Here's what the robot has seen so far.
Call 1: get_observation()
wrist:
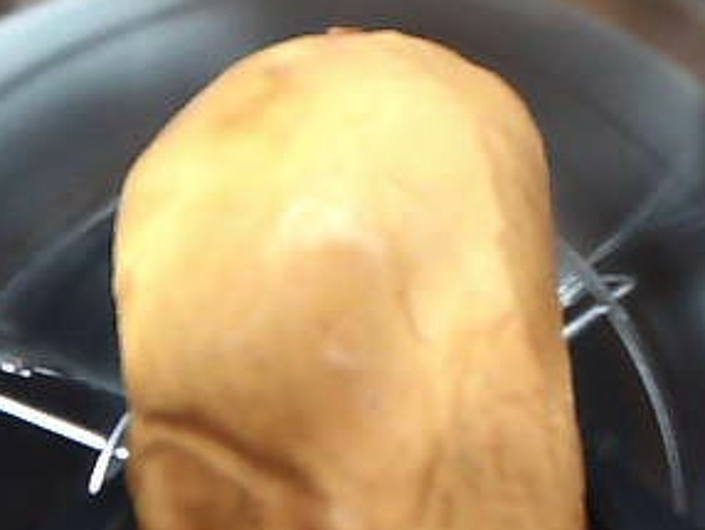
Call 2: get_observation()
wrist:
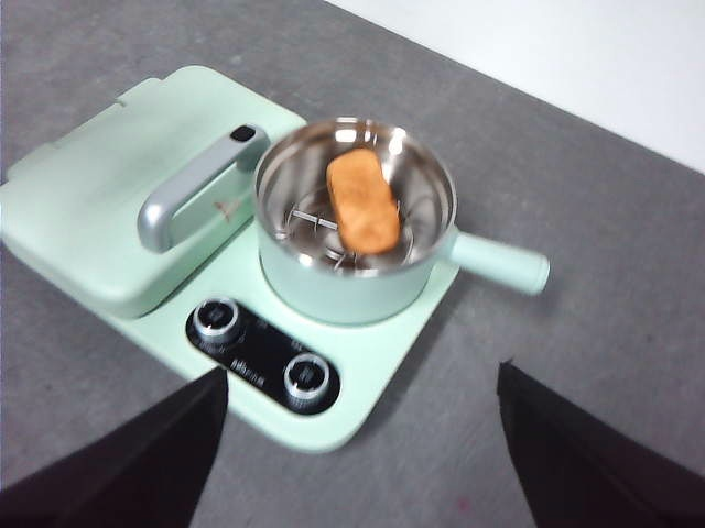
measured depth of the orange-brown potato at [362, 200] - 373 millimetres
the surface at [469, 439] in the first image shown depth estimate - 105 millimetres
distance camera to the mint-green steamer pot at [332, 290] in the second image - 359 millimetres
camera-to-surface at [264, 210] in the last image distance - 374 millimetres
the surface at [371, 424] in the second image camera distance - 421 millimetres
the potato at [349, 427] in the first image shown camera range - 103 millimetres
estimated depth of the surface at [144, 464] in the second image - 84 millimetres
